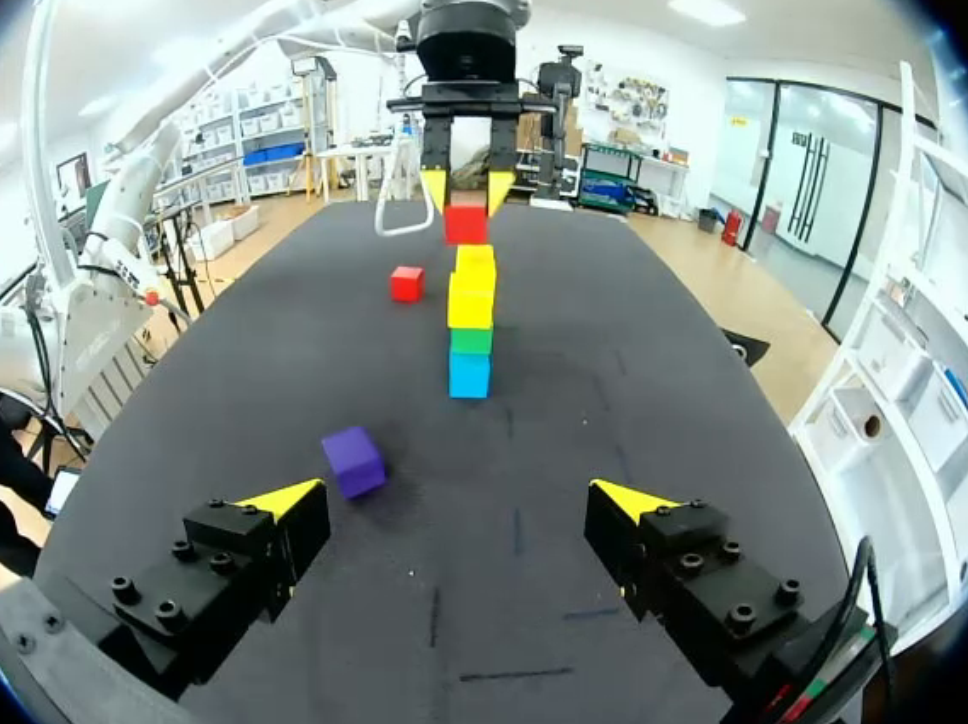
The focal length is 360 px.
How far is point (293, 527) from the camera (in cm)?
7.4
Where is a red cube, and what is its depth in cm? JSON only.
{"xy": [409, 279], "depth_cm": 38.1}
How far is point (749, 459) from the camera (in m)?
0.23
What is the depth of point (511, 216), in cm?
65.0
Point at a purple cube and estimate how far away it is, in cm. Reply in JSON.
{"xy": [354, 461], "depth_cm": 19.5}
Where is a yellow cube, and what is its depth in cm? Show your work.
Location: (468, 291)
Endpoints: (469, 329), (472, 275)
Size in the image = sqrt((472 - 469)^2 + (329 - 275)^2) = 54 px
Actual size ≈ 3.8 cm
Depth = focal length * actual size / size in the image = 360 * 3.8 / 54 = 25.3 cm
